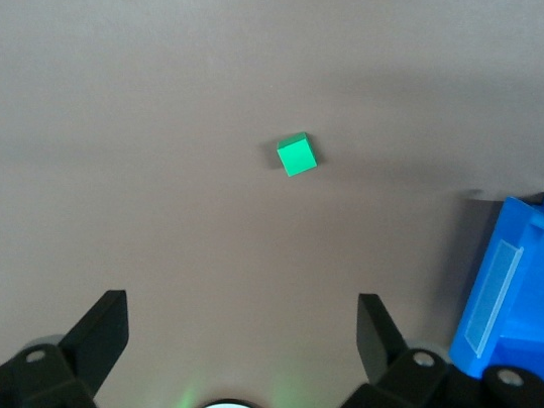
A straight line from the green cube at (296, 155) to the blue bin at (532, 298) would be three hundred eighty-two millimetres long.
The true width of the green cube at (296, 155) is thirty-eight millimetres.
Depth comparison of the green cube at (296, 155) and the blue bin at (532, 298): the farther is the blue bin.
